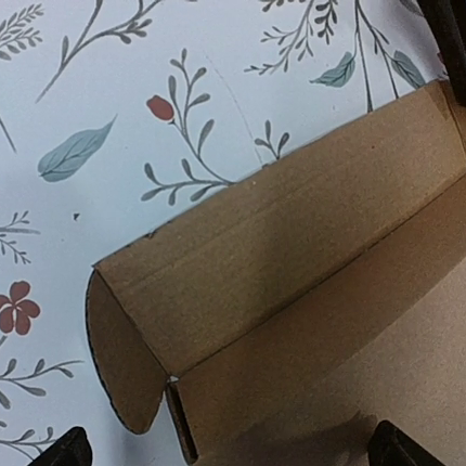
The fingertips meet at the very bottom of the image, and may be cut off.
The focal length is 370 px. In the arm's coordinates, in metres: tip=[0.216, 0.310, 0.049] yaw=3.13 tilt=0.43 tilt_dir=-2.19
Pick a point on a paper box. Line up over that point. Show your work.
Paper box: at (372, 281)
Spot straight below the gripper: (230, 448)
Gap right in the image ≈ 0.054 m
Gap up in the image ≈ 0.042 m
Image right, in the arm's axes = (cos(yaw), sin(yaw)) = (cos(3.13), sin(3.13)) = (-1.000, 0.012)
Image up, in the arm's axes = (-sin(yaw), cos(yaw)) = (-0.012, -1.000)
Move = gap right * image right + gap up * image up = 0.054 * (-1.000, 0.012) + 0.042 * (-0.012, -1.000) = (-0.055, -0.041) m
Target = tip + move = (0.216, 0.310) + (-0.055, -0.041) = (0.161, 0.269) m
Length of the move = sqrt((-0.055)^2 + (-0.041)^2) = 0.069 m
Already lined up (within 0.02 m)? 0.069 >= 0.02, so no
